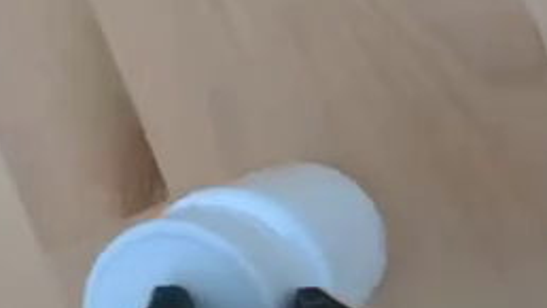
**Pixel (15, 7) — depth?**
160 millimeters.

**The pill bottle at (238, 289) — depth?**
96 millimeters.

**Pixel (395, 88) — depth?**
145 millimeters.

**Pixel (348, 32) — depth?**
146 millimeters.

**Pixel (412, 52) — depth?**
144 millimeters.

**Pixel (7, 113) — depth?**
164 millimeters.

